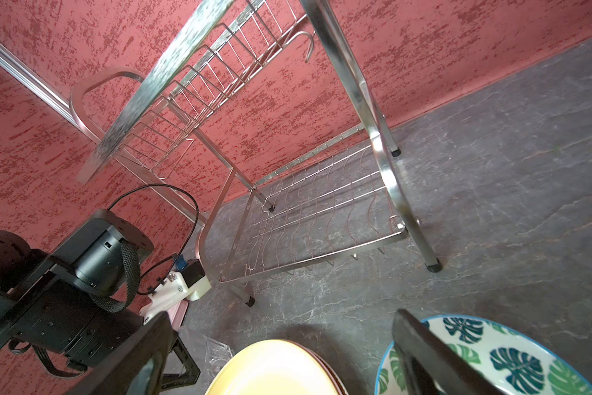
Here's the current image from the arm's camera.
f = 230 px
* **finger alignment to the green-leaf bowl located at (x=518, y=362):** 6.5 in right and 3.1 in down
* **the green-leaf bowl located at (x=518, y=362) distance along gripper axis:** 1.1 in
